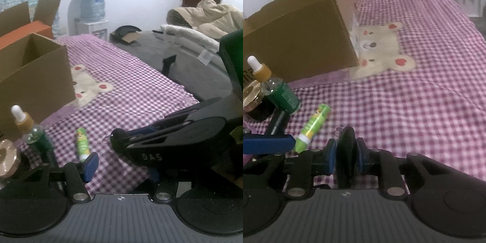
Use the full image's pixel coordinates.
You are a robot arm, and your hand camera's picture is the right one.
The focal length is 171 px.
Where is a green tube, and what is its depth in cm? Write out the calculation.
Pixel: (315, 125)
Edge pixels: (295, 151), (327, 105)
Apparent span = √((327 − 295)² + (151 − 105)²) = 56 px
Physical span ≈ 6.5 cm
Distance = focal length × physical span / apparent span = 171 × 6.5 / 56 = 19.8 cm
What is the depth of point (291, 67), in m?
0.252
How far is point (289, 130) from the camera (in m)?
0.211
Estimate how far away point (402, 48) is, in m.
0.238
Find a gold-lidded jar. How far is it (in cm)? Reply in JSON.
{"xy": [250, 98], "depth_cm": 21.7}
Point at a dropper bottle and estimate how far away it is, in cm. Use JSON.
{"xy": [272, 85], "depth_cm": 19.2}
